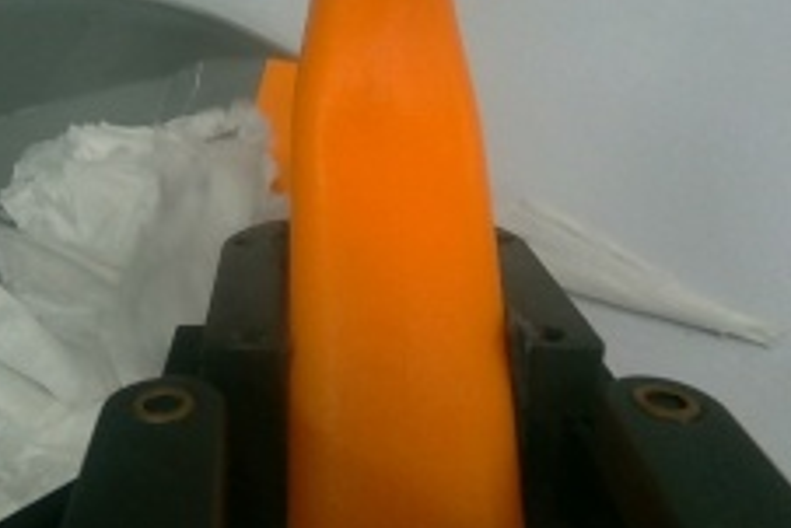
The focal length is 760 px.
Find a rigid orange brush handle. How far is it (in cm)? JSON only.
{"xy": [407, 512], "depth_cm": 7.2}
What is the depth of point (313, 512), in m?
0.07
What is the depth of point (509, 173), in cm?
17.2
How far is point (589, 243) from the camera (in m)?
0.16
